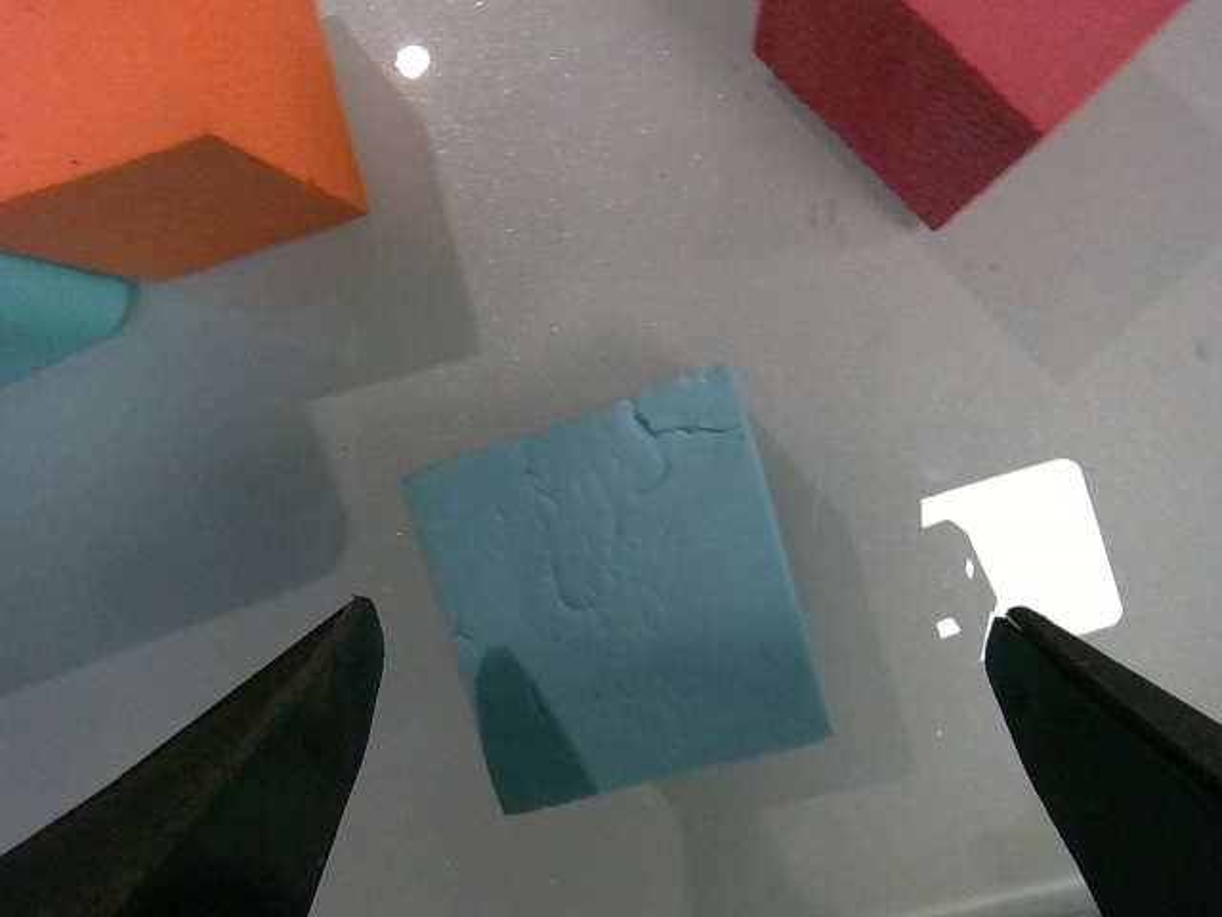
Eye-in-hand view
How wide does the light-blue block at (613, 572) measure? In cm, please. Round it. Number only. 6
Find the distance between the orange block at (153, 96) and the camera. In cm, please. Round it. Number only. 13
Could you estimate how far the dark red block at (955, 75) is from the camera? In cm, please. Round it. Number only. 12
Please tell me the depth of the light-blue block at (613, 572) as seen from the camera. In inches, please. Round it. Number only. 5
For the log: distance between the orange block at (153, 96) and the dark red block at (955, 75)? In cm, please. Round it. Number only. 13
